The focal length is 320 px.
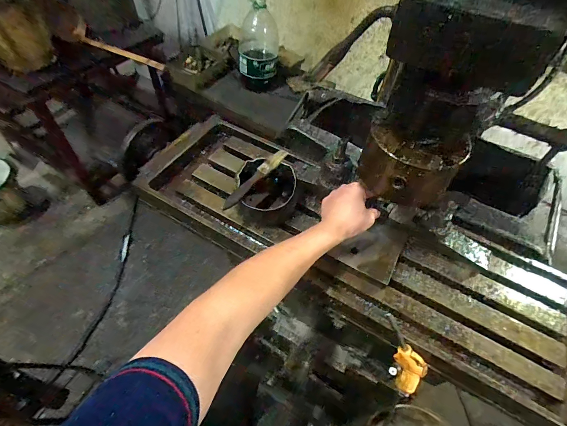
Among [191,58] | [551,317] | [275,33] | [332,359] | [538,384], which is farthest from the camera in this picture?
[191,58]

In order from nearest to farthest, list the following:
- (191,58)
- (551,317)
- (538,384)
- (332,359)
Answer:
(538,384)
(551,317)
(332,359)
(191,58)

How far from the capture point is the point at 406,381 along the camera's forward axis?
49.4 cm

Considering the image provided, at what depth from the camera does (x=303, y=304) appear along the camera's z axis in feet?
2.007

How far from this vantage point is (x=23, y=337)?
373 mm

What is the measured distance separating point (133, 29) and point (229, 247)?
164.0 centimetres

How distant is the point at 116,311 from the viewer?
47.5cm

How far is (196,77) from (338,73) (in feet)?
2.454

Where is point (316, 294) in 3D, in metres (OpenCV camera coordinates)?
(0.064, 0.157, 0.613)

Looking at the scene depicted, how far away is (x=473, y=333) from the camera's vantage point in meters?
0.449

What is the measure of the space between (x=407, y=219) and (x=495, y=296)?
17.6cm

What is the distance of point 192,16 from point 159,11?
7.58 inches

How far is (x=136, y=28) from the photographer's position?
1.717 m

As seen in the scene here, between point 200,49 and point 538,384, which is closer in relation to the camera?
point 538,384

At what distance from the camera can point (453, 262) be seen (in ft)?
1.703

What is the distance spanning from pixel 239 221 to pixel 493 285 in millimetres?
422

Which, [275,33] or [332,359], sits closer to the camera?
[332,359]

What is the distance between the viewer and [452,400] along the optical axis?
3.786 ft

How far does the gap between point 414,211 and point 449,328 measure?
178mm

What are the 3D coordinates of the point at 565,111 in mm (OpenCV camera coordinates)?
(1111, -397, 1249)

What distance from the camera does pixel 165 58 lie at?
1835 millimetres

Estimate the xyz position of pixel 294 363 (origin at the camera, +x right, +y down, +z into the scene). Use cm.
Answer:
(2.1, 28.2, 59.8)

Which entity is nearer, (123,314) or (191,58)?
(123,314)
